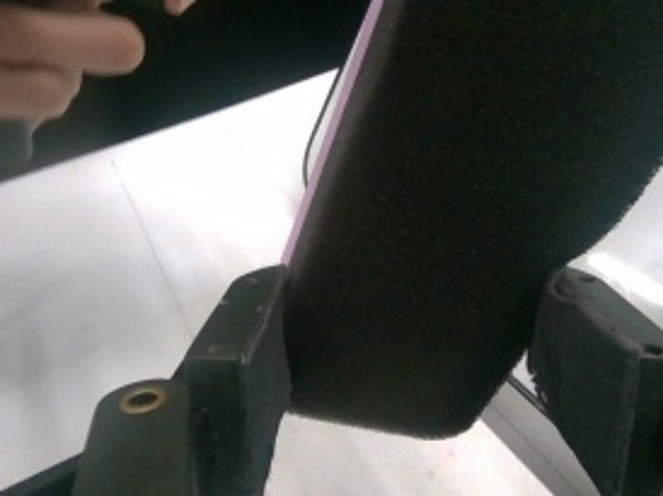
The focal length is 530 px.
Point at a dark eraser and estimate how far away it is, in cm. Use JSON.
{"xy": [533, 88], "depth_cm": 7.5}
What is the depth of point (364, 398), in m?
0.101
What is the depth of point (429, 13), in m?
0.071
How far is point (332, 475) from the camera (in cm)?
19.7
